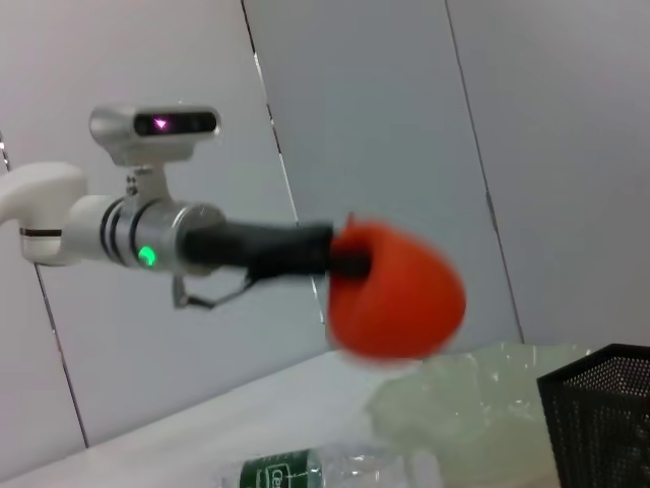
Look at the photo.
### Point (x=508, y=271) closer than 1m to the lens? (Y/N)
Y

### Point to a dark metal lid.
I can't see the dark metal lid here.

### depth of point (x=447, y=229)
0.782m

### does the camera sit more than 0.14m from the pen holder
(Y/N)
Y

